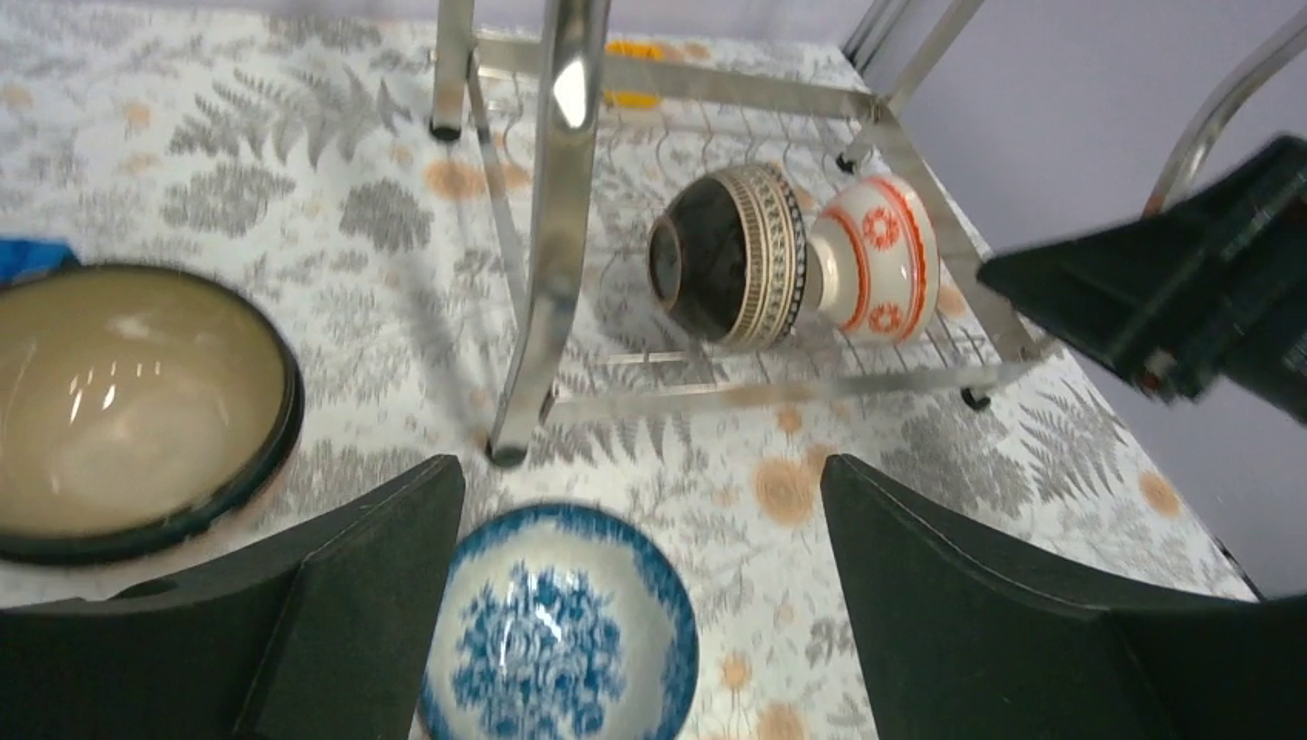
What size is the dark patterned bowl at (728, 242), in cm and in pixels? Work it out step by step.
True size ≈ 9.8 cm
Edge pixels: (727, 168), (727, 347)
Size in the image = 347 − 168 = 179 px
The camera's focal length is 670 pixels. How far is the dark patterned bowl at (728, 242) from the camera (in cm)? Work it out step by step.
Distance = focal length × true size ÷ size in the image = 670 × 9.8 ÷ 179 = 36.7 cm
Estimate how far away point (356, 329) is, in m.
0.387
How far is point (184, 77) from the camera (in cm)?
43.8
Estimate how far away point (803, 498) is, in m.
0.432
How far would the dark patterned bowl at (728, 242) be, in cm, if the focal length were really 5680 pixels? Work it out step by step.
Distance = focal length × true size ÷ size in the image = 5680 × 9.8 ÷ 179 = 311.0 cm
